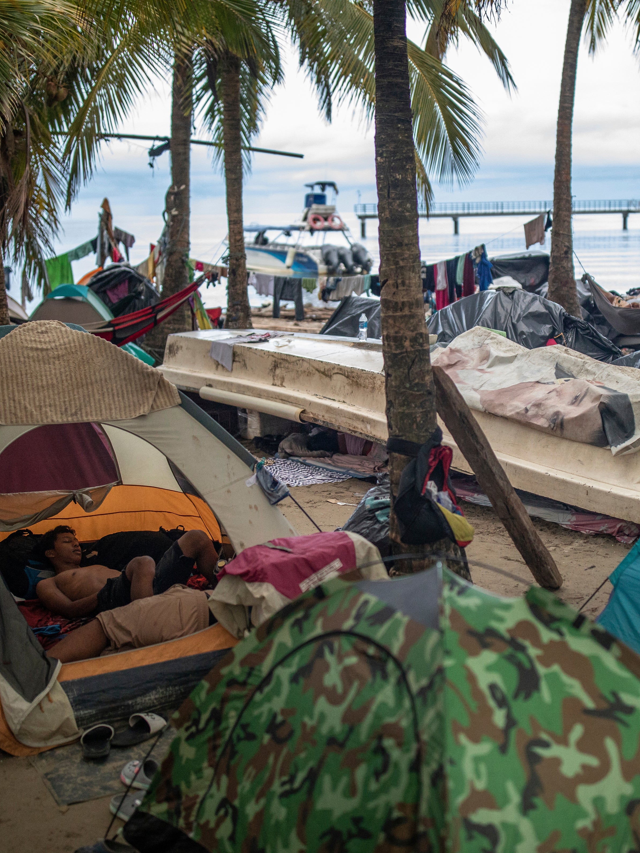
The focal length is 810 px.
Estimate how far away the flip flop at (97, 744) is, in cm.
377.3
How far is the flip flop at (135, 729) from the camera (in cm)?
386.7
